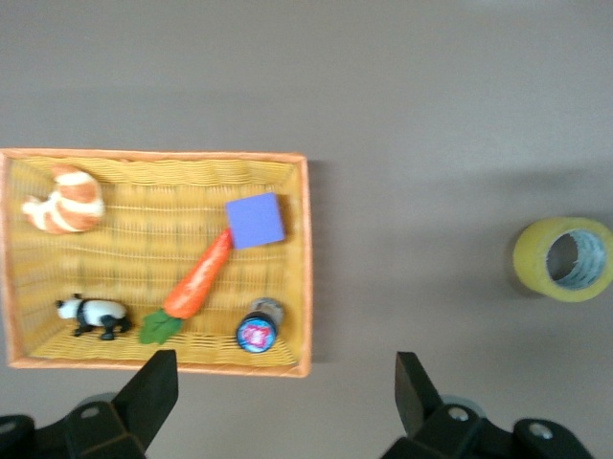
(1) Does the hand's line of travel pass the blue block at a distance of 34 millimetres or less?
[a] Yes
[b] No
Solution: b
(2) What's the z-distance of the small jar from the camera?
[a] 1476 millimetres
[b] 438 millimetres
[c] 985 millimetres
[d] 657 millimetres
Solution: b
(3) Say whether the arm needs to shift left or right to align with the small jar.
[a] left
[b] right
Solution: a
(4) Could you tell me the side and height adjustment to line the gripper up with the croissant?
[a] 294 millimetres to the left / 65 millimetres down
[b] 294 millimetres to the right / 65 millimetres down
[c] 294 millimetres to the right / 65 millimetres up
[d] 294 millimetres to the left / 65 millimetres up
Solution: d
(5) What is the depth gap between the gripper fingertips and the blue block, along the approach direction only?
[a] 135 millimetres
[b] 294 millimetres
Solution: b
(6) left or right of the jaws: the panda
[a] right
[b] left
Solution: b
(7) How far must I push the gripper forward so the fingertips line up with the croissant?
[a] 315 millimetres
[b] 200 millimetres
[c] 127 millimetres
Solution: a
